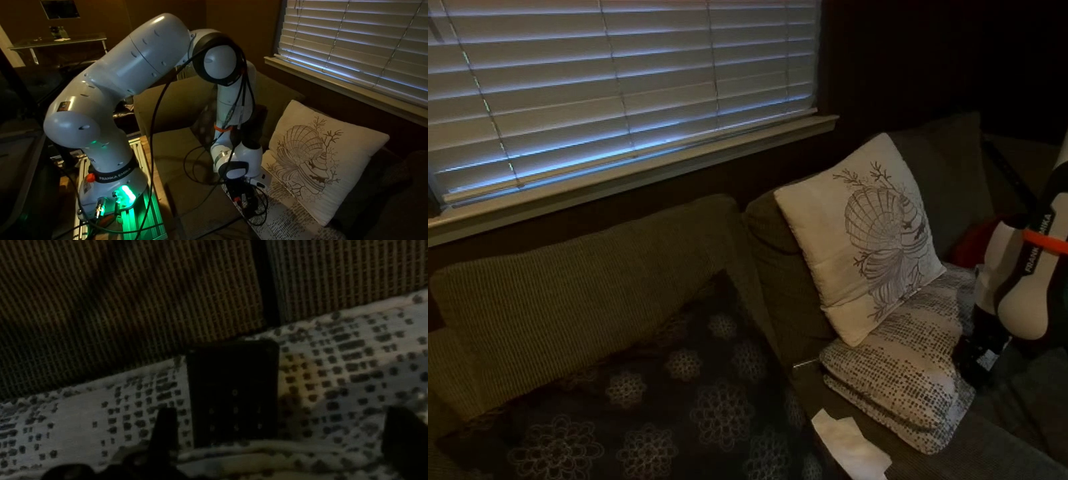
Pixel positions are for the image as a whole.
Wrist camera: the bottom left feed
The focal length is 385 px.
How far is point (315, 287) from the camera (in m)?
0.25
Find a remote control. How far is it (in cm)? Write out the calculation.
Position in the image: (234, 385)
Opposite edges: (190, 396), (277, 388)
Size in the image = √((277 − 190)² + (396 − 388)²) = 87 px
Physical size ≈ 4.7 cm
Depth = focal length × physical size / size in the image = 385 × 4.7 / 87 = 20.8 cm
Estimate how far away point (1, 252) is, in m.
0.27
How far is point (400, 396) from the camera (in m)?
0.20
